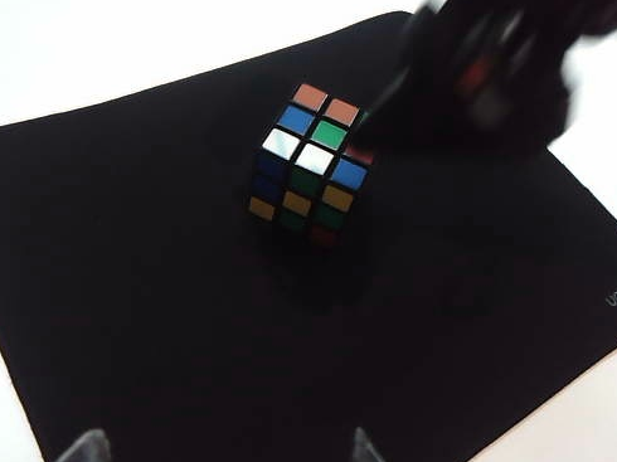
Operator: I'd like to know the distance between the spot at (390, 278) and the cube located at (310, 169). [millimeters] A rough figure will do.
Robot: 86
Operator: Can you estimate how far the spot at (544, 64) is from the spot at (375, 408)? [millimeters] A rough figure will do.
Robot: 180
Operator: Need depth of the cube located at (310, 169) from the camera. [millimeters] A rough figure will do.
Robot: 286
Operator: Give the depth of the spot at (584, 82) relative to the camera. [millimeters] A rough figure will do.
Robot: 465
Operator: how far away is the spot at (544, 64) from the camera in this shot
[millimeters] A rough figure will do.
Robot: 189
